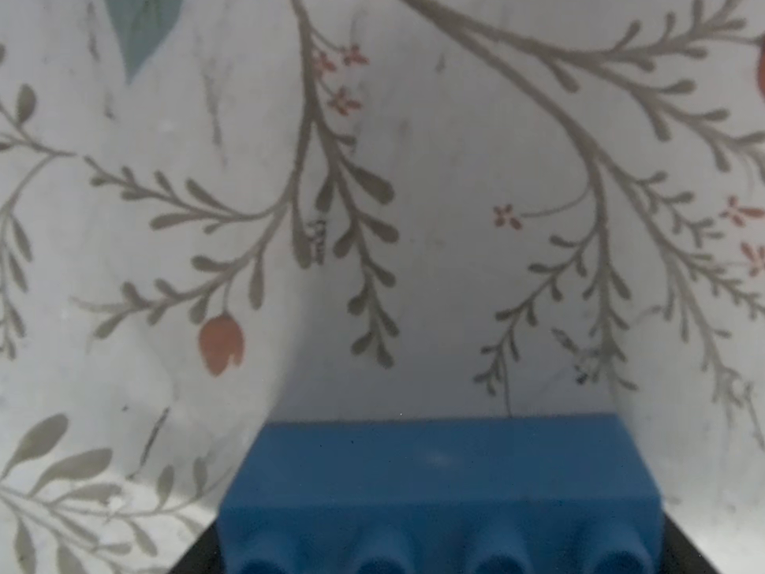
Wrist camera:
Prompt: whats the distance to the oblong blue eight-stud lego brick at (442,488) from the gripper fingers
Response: 22 mm

